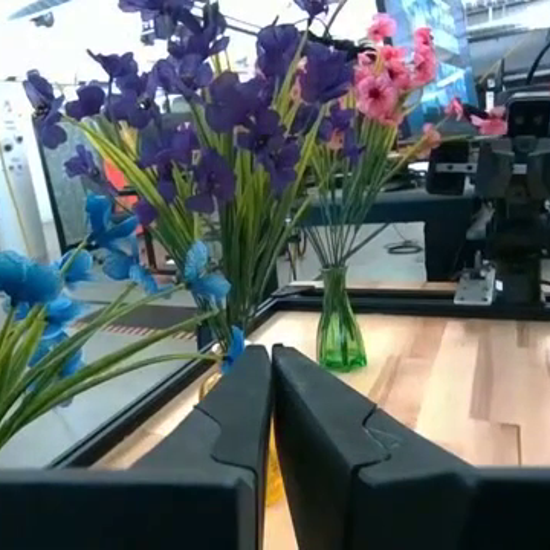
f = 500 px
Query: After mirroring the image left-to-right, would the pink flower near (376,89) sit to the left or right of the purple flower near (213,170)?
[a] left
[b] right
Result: a
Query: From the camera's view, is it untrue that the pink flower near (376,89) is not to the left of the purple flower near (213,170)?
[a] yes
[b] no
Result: b
